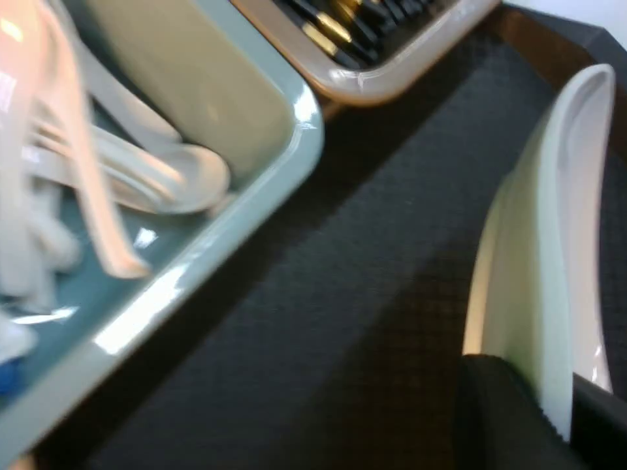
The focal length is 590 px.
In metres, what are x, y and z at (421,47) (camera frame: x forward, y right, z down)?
(0.269, 0.049, -0.085)

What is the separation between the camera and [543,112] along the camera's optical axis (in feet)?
1.239

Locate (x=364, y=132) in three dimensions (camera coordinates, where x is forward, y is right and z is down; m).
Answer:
(0.343, 0.029, -0.059)

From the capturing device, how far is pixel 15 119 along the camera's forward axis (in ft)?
0.904

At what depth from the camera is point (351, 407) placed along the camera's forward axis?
30.5 centimetres

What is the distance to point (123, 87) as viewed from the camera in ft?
1.010

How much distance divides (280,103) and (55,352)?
0.521ft

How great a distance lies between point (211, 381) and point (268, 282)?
5.8 centimetres

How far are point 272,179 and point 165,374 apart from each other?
0.118 m

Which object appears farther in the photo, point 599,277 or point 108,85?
point 599,277

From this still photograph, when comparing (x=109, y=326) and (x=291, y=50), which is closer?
(x=109, y=326)

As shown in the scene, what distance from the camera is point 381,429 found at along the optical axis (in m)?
0.306

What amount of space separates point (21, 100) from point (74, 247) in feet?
0.242

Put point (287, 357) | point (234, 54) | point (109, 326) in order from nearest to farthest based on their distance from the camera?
point (109, 326)
point (234, 54)
point (287, 357)

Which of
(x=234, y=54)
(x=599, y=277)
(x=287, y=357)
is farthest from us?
(x=599, y=277)

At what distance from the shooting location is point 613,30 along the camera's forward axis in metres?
0.417

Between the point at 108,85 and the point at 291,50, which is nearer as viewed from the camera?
the point at 291,50

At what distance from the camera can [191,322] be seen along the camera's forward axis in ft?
0.969

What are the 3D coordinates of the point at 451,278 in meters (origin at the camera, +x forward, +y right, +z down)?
(0.336, 0.078, 0.025)

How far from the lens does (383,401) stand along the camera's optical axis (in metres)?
0.309

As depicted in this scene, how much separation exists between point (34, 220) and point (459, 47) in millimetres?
267

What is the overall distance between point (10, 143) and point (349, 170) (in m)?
0.174

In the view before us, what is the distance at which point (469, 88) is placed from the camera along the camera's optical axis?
36.8cm
